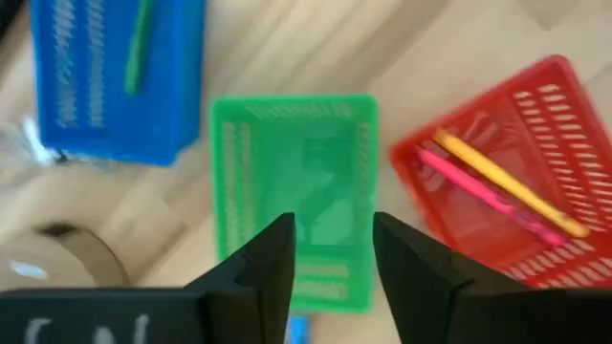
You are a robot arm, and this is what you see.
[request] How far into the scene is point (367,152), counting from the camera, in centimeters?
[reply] about 21.2 cm
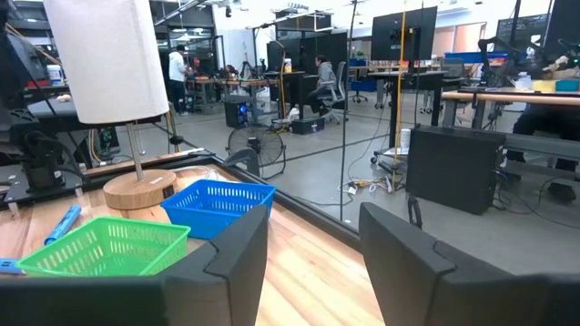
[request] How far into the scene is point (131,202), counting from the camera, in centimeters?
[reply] about 54.9 cm
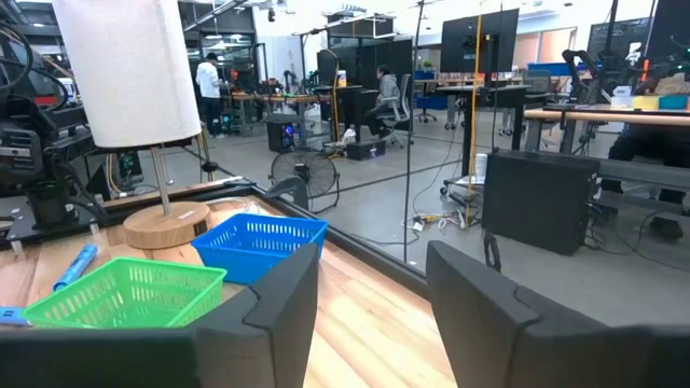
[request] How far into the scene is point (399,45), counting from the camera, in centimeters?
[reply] about 475.4 cm
